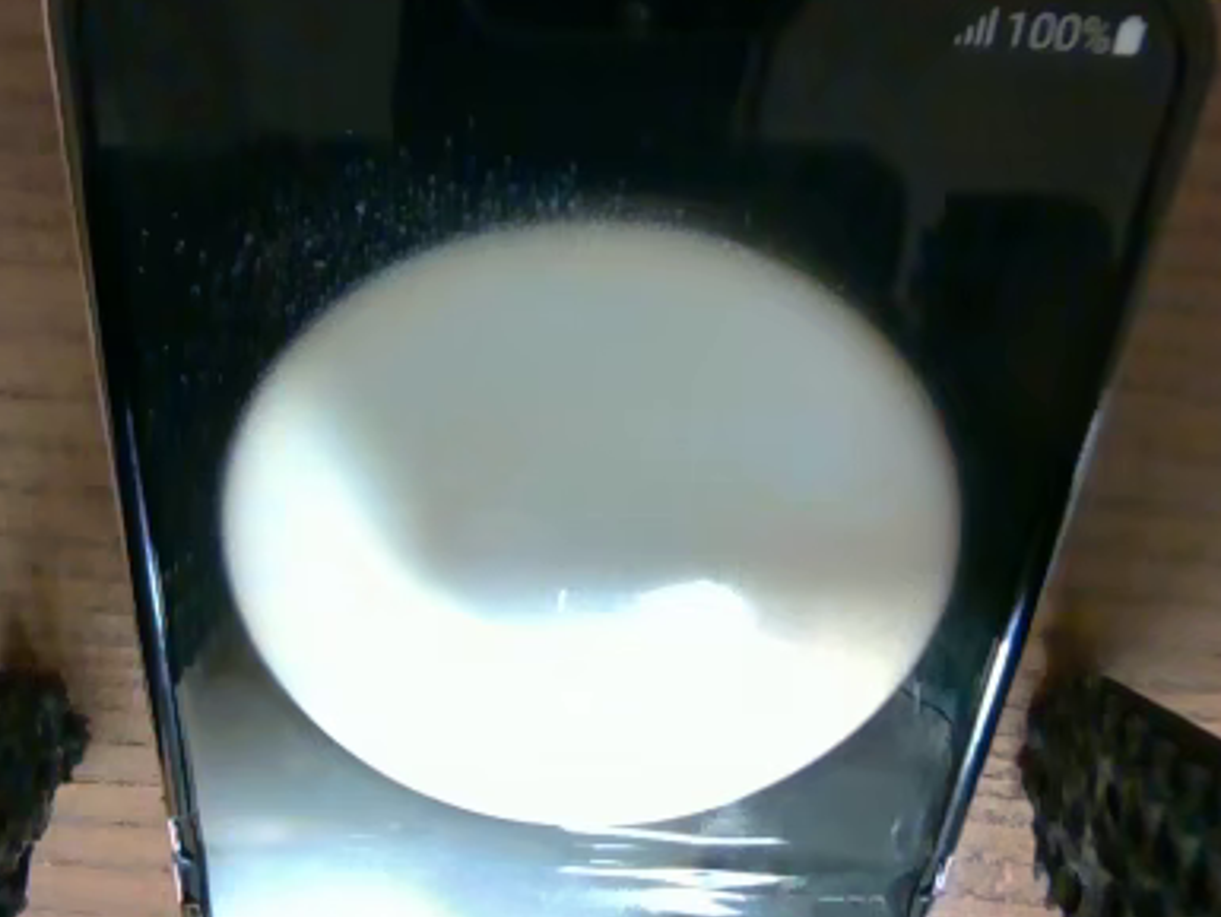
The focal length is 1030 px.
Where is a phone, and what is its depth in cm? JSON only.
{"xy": [572, 214], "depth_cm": 6.8}
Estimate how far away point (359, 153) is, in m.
0.07
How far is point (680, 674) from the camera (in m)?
0.08
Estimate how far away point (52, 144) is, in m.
0.07
